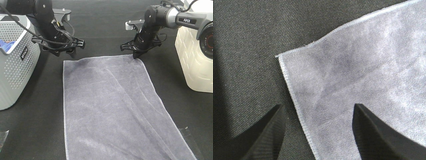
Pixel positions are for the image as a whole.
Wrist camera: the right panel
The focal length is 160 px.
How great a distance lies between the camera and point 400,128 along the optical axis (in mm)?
206

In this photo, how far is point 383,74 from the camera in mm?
212

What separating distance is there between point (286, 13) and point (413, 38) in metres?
0.17

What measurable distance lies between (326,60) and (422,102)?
0.438ft

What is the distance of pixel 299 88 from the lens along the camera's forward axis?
20.5cm

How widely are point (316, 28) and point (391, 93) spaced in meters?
0.13

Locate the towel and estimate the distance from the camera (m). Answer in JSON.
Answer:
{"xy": [363, 73], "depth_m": 0.212}

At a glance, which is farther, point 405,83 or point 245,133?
point 405,83

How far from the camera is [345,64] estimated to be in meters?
0.21

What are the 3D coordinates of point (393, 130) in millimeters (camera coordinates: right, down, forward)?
(37, 29, 83)

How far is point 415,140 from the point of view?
20.5 centimetres

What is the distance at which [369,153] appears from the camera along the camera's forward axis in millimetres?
91

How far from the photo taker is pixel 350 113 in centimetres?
20.8

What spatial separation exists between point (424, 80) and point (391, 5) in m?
0.11

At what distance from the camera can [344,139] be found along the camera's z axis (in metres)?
0.20

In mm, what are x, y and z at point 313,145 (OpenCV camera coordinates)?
(-6, 89, 201)

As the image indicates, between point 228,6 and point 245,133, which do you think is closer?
point 245,133
